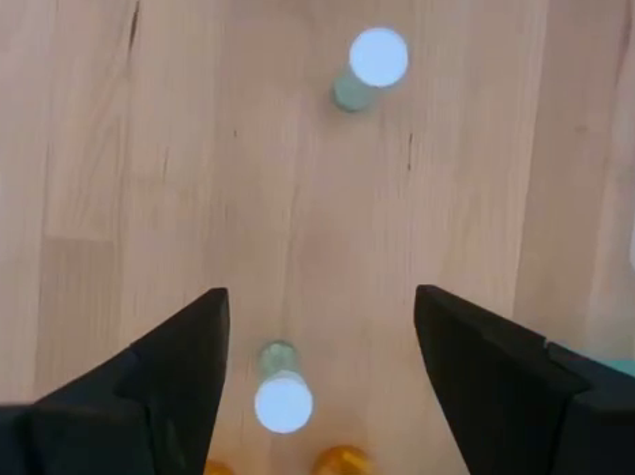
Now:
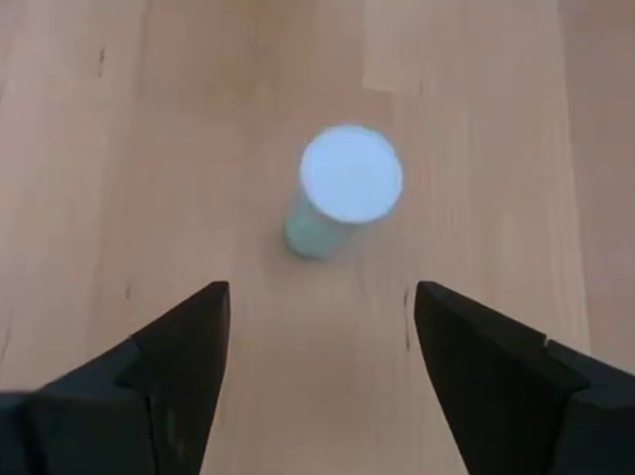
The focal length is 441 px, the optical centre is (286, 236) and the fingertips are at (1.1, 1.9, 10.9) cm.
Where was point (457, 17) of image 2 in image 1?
out of view
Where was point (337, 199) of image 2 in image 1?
[367, 73]
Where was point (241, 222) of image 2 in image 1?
[304, 87]
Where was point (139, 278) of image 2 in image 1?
[241, 127]
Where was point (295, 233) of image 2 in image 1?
[340, 93]
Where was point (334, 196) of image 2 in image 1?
[366, 71]
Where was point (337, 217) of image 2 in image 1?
[367, 82]
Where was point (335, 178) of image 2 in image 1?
[368, 61]
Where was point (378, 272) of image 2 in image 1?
[393, 119]
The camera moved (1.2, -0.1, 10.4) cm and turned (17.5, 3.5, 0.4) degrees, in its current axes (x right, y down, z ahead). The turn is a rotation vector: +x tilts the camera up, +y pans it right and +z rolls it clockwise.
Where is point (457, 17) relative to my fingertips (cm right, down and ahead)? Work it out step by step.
In image 1: out of view, so can't triangulate
Depth ≈ 21.0 cm
Right of the camera ≈ 8.2 cm
Down from the camera ≈ -10.6 cm
Offset = (right, down, depth) − fingertips = (8.2, -10.6, 21.0) − (1.1, 1.9, 10.9) = (7.1, -12.5, 10.1) cm
Is that point where the fingertips would close? no
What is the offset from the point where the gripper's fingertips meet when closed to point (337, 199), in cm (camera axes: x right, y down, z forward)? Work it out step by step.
In image 1: (367, 73)
Lens distortion: small, but the shift is too small to rely on once the turn is undone
Depth ≈ 11.2 cm
Right of the camera = (x − centre x) × depth ÷ focal length = (337 − 286) × 11.2 ÷ 441 = 1.3 cm
Down from the camera = (y − centre y) × depth ÷ focal length = (199 − 236) × 11.2 ÷ 441 = -0.9 cm
Offset = (right, down, depth) − fingertips = (1.3, -0.9, 11.2) − (1.1, 1.9, 10.9) = (0.2, -2.8, 0.3) cm
Is that point where the fingertips would close? no
